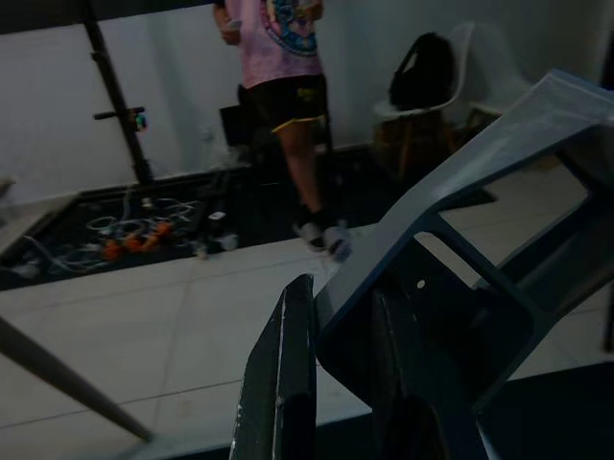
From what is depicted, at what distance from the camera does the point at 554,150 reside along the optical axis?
8.5cm

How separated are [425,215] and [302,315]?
0.035 m

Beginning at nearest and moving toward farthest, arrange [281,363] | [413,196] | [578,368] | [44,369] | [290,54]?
[281,363], [413,196], [44,369], [578,368], [290,54]

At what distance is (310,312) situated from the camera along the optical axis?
8.7 centimetres

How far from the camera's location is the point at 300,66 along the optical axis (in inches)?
58.50

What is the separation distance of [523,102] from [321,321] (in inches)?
2.84

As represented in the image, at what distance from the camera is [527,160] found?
85mm

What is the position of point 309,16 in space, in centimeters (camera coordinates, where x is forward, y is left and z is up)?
(144.0, -1.1, 76.2)

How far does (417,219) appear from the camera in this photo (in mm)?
87

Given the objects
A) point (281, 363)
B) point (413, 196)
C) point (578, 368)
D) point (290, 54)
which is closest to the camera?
point (281, 363)

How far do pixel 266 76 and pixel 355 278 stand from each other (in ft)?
4.955

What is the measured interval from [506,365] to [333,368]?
4.8 cm

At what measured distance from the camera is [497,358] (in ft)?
0.354

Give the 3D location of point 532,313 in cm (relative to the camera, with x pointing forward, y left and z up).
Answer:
(10.3, -6.0, -2.4)

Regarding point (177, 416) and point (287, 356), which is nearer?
point (287, 356)

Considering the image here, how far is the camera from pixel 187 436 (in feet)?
3.252

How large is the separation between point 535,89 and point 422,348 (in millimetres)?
68

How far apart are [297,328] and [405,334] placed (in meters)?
0.021

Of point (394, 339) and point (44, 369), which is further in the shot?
point (44, 369)

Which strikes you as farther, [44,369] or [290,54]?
[290,54]

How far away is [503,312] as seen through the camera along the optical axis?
111mm

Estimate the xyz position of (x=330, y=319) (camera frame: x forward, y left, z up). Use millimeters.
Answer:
(92, -6, -22)

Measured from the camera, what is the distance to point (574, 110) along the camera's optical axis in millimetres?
85
